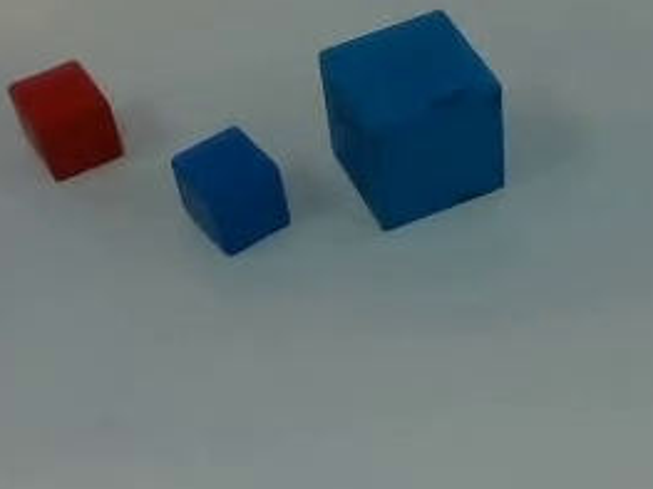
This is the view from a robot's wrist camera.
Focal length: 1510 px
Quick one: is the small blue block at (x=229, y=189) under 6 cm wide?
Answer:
Yes.
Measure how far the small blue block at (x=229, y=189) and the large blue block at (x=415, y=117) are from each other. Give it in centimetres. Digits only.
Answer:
7.0
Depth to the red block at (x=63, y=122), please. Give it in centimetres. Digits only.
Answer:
55.8
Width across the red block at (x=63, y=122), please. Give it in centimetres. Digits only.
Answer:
3.2
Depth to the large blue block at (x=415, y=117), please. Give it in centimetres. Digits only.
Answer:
51.3
